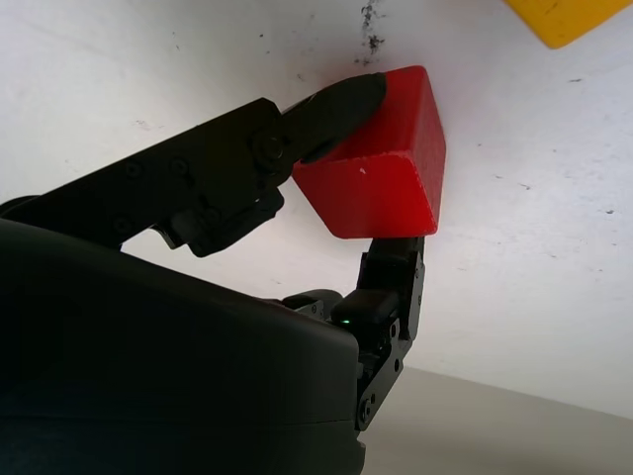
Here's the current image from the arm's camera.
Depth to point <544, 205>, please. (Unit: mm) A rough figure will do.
About 211 mm
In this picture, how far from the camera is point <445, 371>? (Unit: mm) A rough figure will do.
About 639 mm
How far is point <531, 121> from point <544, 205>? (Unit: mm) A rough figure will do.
About 66 mm
